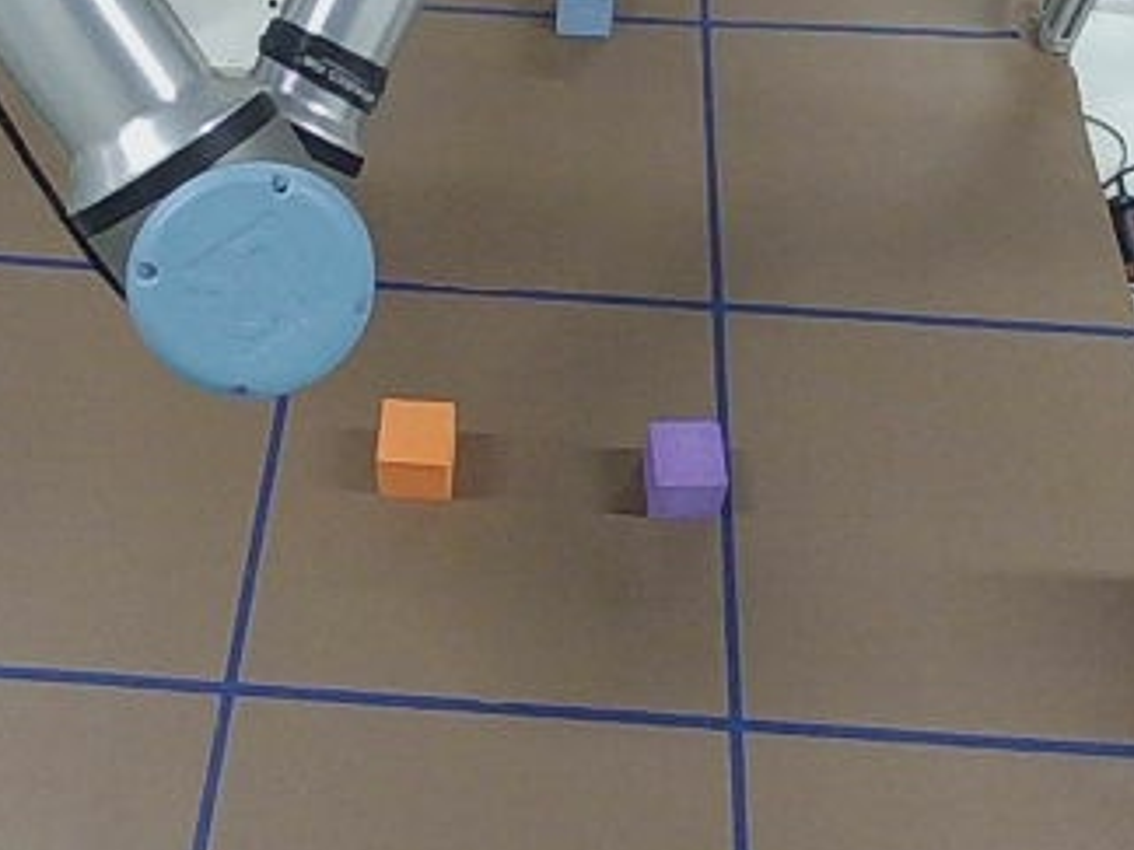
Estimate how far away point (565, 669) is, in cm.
102.8
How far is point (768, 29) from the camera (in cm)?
145.1
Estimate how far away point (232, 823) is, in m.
0.96
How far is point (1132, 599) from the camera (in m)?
1.06
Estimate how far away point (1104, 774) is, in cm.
98.0
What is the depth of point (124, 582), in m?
1.07
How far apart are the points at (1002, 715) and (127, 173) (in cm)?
79.4
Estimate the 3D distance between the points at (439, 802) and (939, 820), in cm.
37.2
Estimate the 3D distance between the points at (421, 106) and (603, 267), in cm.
28.3
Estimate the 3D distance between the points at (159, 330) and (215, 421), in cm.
56.8
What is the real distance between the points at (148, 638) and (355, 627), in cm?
16.6
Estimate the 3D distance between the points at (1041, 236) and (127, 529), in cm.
91.3
